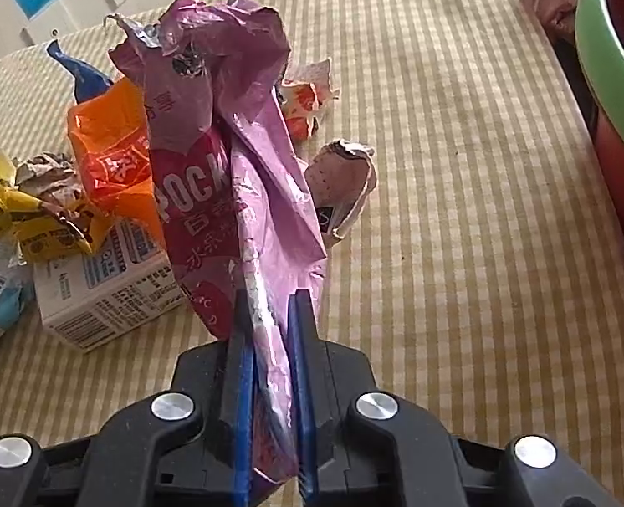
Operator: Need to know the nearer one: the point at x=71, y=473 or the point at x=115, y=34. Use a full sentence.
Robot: Of the point at x=71, y=473 and the point at x=115, y=34, the one in front from the camera's view is the point at x=71, y=473.
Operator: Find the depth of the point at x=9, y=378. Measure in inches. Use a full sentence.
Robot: In camera coordinates, the point at x=9, y=378 has a depth of 10.4 inches.
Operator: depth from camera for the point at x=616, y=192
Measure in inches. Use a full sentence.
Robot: The range from the camera to the point at x=616, y=192 is 9.1 inches.
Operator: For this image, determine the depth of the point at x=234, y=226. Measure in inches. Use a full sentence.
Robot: From the lens, the point at x=234, y=226 is about 5.0 inches away.
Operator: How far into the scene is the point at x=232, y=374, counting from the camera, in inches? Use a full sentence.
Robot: Relative to the camera, the point at x=232, y=374 sits at a depth of 3.5 inches.
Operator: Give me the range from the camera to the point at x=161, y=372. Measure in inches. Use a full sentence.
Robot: The point at x=161, y=372 is at a depth of 9.8 inches.
